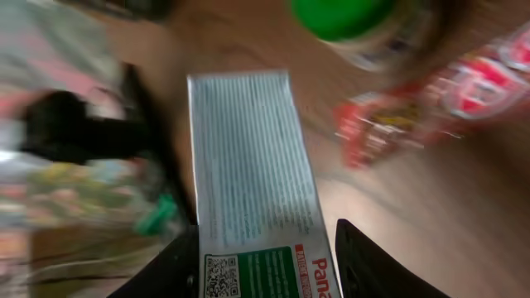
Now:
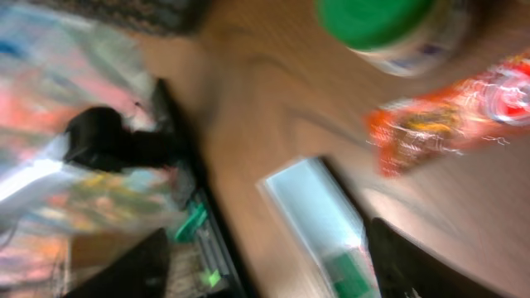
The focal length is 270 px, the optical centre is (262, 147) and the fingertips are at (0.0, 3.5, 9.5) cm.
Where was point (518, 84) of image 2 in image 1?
[473, 81]
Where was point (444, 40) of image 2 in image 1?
[408, 36]
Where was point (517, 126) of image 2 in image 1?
[470, 120]
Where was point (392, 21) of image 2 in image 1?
[360, 13]
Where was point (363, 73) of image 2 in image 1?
[334, 66]
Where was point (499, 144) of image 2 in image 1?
[455, 137]
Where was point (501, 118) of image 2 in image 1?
[457, 113]
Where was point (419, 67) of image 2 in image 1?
[386, 62]
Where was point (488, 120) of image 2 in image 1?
[445, 114]
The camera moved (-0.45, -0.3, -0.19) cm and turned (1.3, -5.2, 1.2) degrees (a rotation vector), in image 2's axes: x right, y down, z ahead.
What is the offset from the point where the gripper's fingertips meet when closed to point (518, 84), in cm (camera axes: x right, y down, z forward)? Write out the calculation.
Same point in image 1: (473, 81)
Lens distortion: small
Corrected for the turn = (473, 81) rotated by (-1.3, 5.2, -1.2) degrees = (513, 77)
Shift in y = 77 - 84 = -7 px, too small to triangulate
Depth ≈ 14.2 cm
Right of the camera ≈ 13.7 cm
Down from the camera ≈ -3.4 cm
From the fingertips = (right, down, depth) - fingertips = (13.7, -3.4, 14.2) - (0.0, 3.5, 9.5) = (13.7, -6.9, 4.7) cm
Would the fingertips close on that exact spot? no
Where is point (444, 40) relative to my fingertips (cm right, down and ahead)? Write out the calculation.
Same point in image 1: (408, 36)
Lens distortion: small
Corrected for the turn = (408, 36) rotated by (-1.3, 5.2, -1.2) degrees = (437, 34)
Shift in x = 437 - 444 = -7 px, too small to triangulate
Depth ≈ 15.9 cm
Right of the camera ≈ 10.9 cm
Down from the camera ≈ -6.4 cm
From the fingertips = (right, down, depth) - fingertips = (10.9, -6.4, 15.9) - (0.0, 3.5, 9.5) = (10.9, -9.9, 6.4) cm
Would the fingertips close on that exact spot? no
